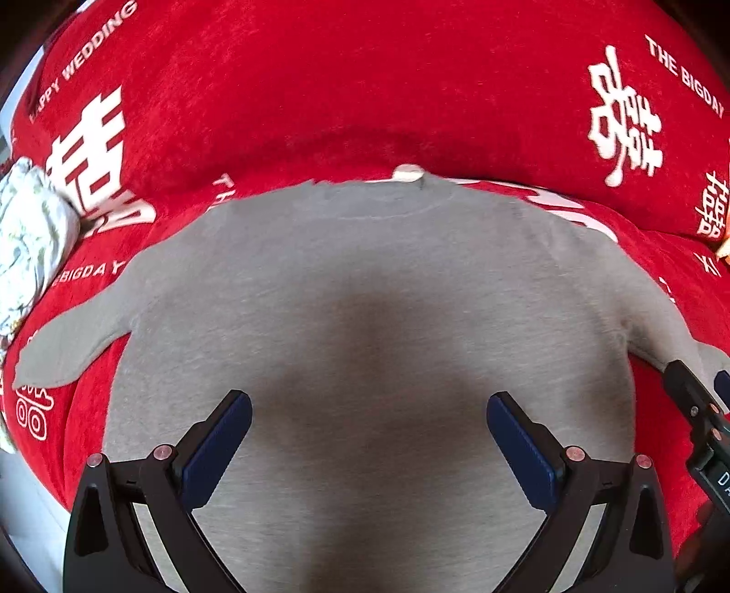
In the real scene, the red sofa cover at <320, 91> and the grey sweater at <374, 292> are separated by 22 centimeters, point to point.
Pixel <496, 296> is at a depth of 19 centimeters.
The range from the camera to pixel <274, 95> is 22 centimeters.
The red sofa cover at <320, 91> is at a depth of 22 centimeters.
